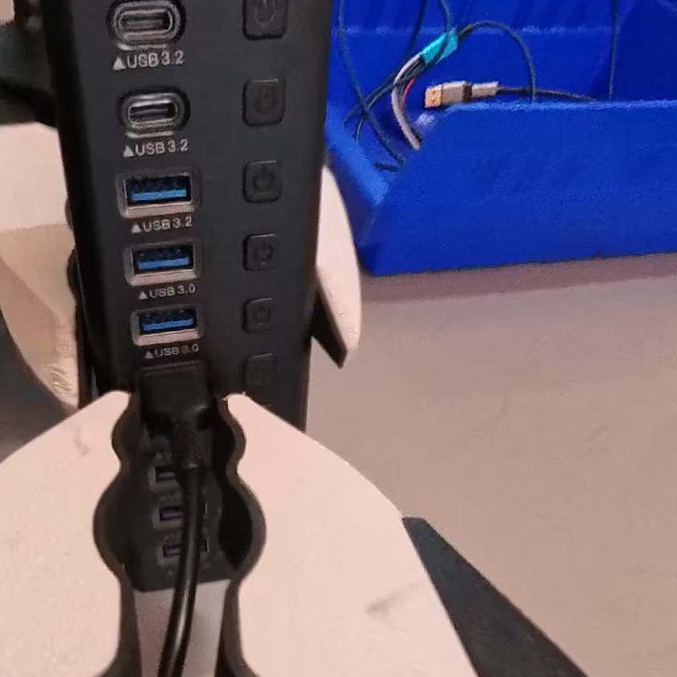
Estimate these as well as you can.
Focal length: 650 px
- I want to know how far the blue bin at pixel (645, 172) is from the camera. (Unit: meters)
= 0.409
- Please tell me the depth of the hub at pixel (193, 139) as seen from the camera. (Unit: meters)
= 0.121
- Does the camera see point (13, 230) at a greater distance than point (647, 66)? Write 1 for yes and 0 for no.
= 0
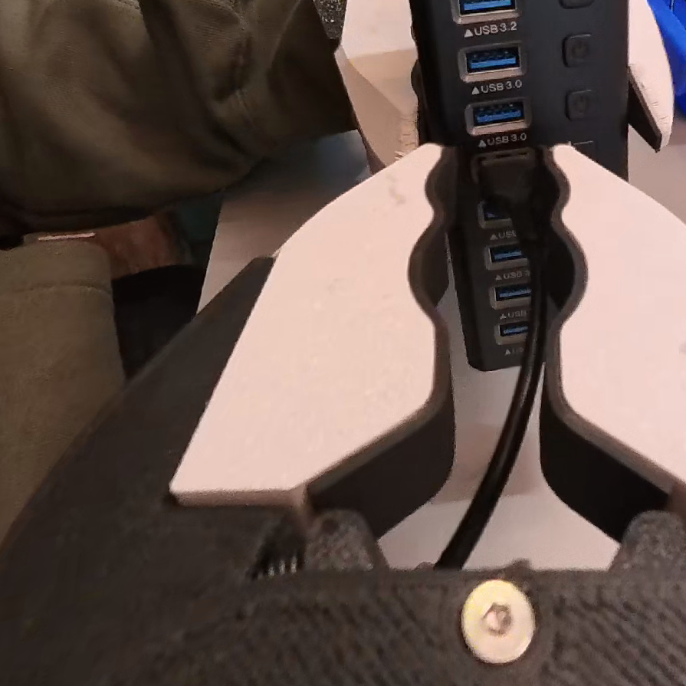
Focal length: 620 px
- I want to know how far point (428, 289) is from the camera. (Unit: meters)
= 0.098
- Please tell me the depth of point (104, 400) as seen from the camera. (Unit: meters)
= 0.288
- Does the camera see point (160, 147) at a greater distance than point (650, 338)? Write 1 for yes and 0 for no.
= 1
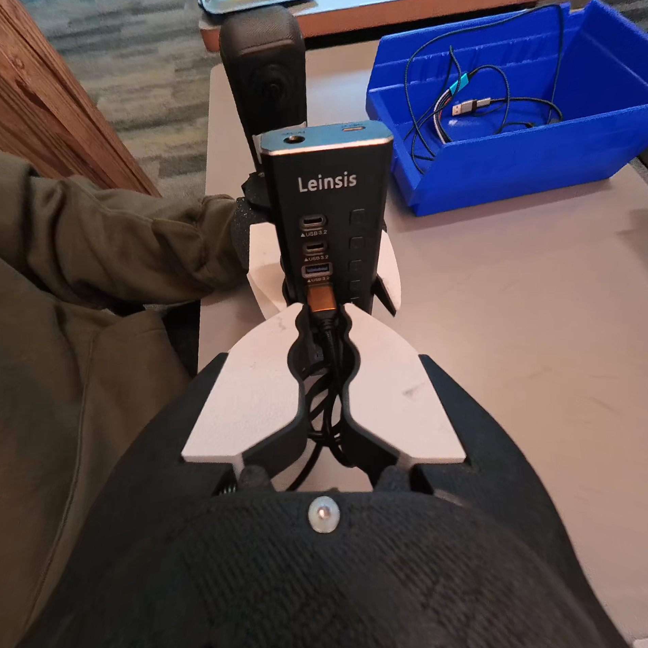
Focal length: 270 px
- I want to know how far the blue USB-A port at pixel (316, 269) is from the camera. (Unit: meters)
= 0.135
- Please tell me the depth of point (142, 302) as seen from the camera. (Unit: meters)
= 0.329
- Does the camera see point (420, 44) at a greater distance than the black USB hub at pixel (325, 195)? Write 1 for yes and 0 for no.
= 1
